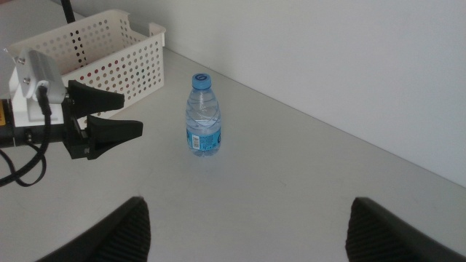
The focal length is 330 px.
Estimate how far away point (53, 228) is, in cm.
51.4
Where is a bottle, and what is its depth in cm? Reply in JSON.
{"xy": [202, 115], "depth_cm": 57.1}
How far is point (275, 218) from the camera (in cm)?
53.8
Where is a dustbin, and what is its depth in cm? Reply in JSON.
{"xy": [102, 50], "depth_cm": 82.8}
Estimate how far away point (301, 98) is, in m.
0.739
